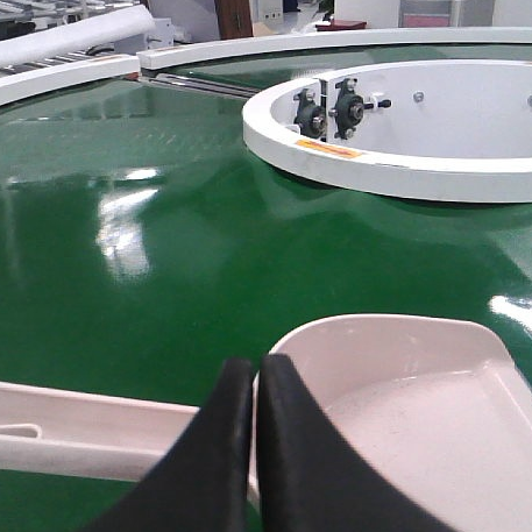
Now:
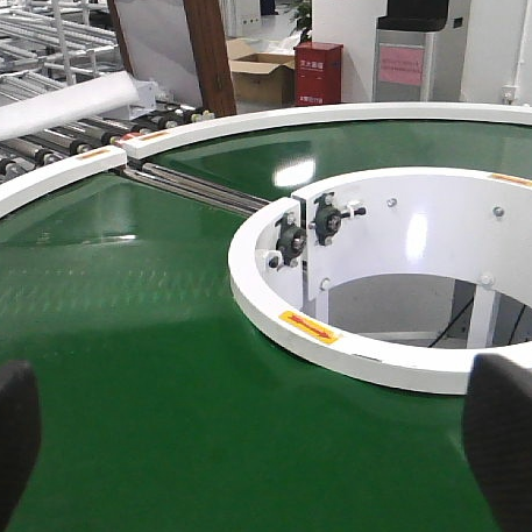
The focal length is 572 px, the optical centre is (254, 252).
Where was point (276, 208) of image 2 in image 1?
[294, 84]
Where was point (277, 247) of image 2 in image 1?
[295, 122]
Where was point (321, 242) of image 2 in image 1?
[342, 135]
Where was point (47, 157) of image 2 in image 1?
hidden
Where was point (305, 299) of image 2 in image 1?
hidden
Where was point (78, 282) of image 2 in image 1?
[82, 142]
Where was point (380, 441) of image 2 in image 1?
[405, 237]
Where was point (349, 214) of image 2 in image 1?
[373, 106]
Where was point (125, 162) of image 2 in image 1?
[138, 70]
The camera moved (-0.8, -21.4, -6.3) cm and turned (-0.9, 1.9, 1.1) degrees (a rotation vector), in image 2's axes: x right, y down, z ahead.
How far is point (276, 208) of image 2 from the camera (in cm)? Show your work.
In image 1: (294, 84)
Lens distortion: small
Corrected for the turn = (294, 84) rotated by (0.9, -1.9, -1.1) degrees = (272, 74)
Shift in y = 74 - 208 = -134 px
Pixels from centre = 74 - 252 = -178 px
Depth = (focal length * move down - pixels from centre * move ahead) / shift = (572 * (-21.4) - (-178) * (-6.3)) / (-134) = (-12240.8 - 1121.4) / (-134) = -13362.2 / (-134) = 99.7 cm
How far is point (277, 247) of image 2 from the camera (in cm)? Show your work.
In image 1: (295, 122)
Lens distortion: small
Corrected for the turn = (295, 122) rotated by (0.9, -1.9, -1.1) degrees = (273, 112)
Shift in y = 112 - 247 = -135 px
Pixels from centre = 112 - 252 = -140 px
Depth = (focal length * move down - pixels from centre * move ahead) / shift = (572 * (-21.4) - (-140) * (-6.3)) / (-135) = (-12240.8 - 882) / (-135) = -13122.8 / (-135) = 97.2 cm
